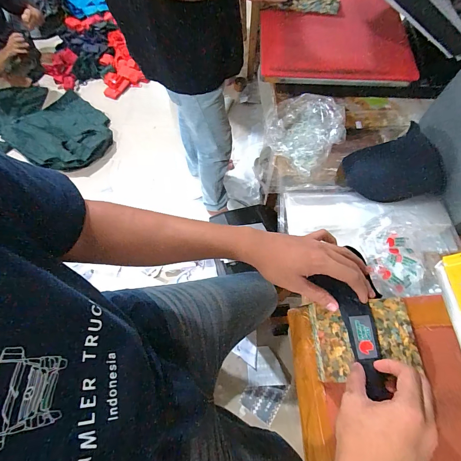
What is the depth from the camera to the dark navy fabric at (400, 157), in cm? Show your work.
Edges: (353, 191), (436, 148)
True size across the view: about 20.9 cm
Apparent size = sqrt((436 - 353)^2 + (191 - 148)^2) = 93 px
Focal length: about 290 px
Distance = focal length * true size / apparent size = 290 * 20.9 / 93 = 65.2 cm
